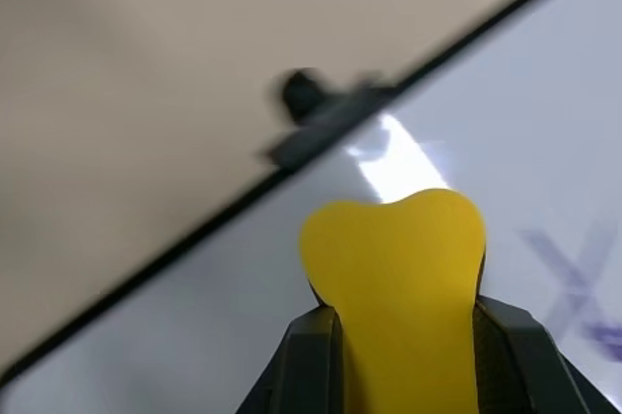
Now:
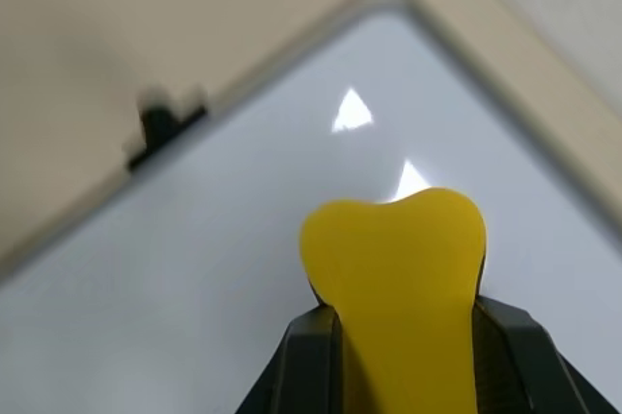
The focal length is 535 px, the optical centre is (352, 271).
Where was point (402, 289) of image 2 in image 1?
moved
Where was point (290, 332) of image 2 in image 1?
on the gripper
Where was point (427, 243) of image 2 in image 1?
moved
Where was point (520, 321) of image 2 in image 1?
on the gripper
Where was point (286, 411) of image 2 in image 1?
on the gripper
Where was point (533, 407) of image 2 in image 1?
on the gripper
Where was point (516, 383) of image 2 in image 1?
on the gripper
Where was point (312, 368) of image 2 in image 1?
on the gripper
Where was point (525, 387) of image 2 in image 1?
on the gripper
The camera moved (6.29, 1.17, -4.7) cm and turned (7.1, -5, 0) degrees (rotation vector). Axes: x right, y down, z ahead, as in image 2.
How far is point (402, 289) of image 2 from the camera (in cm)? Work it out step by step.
Same point in image 1: it moved, so can't triangulate
Depth ≈ 9.6 cm
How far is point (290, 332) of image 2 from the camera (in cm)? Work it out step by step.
Same point in image 1: it moves with the camera, so can't triangulate
Depth ≈ 8.7 cm
